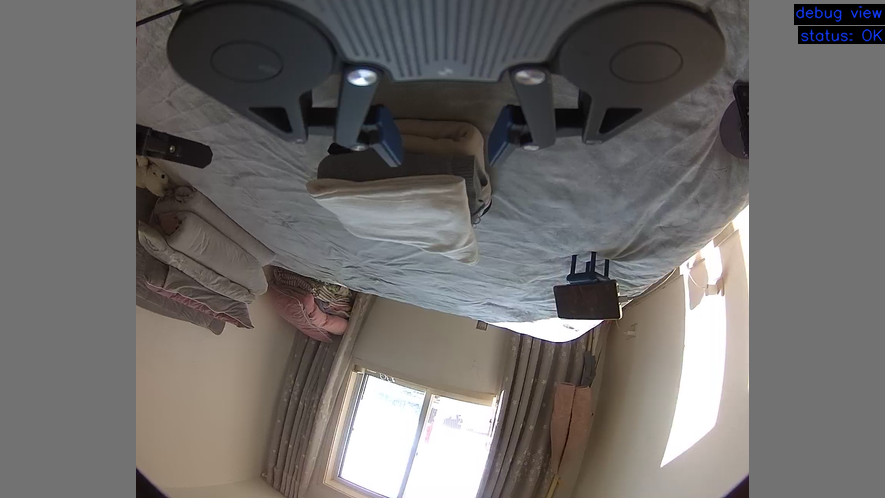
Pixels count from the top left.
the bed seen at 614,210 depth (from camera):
14.3in
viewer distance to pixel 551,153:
12.5in
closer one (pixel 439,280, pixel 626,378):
pixel 439,280
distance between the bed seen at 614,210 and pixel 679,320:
51.3in
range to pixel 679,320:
42.0in
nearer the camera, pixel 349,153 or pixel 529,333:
pixel 349,153
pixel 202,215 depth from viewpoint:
33.2in
